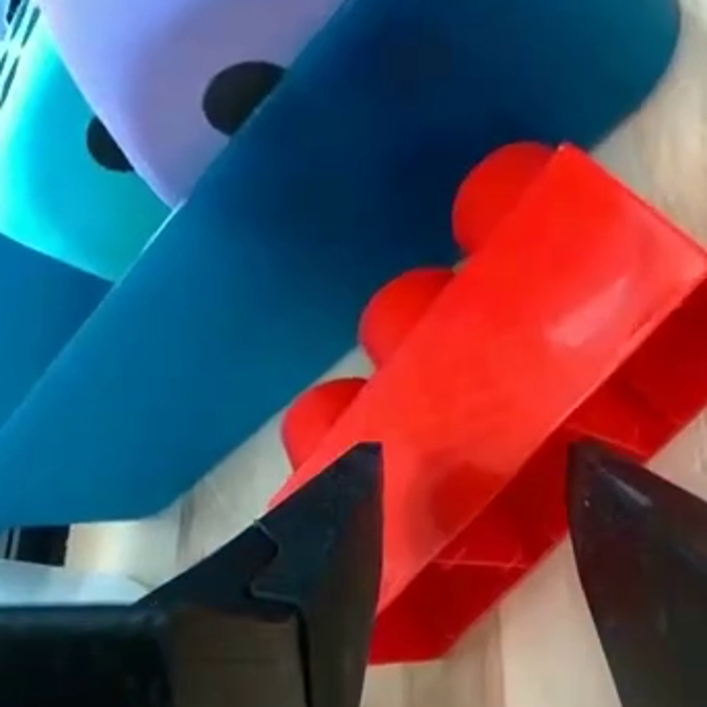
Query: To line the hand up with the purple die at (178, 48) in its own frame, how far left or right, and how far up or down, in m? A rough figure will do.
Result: left: 0.05 m, up: 0.07 m
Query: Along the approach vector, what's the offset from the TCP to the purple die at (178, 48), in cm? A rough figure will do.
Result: 2 cm
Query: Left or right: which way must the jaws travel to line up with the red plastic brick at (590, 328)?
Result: right
